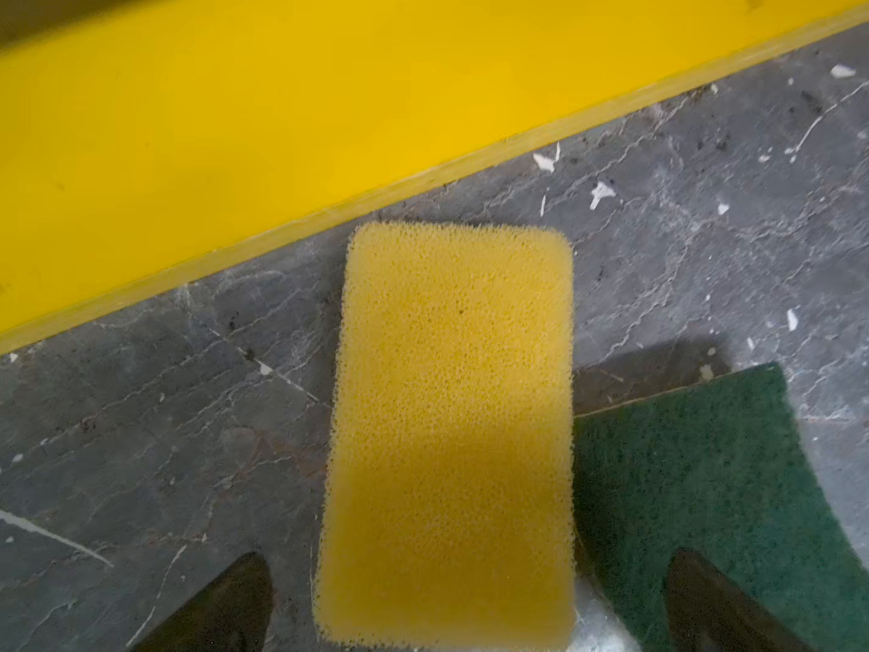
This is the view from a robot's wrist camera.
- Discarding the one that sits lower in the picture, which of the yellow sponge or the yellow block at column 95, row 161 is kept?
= the yellow block
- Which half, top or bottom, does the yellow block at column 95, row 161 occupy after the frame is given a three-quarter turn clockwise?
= bottom
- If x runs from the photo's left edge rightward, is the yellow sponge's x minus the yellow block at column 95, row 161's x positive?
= yes
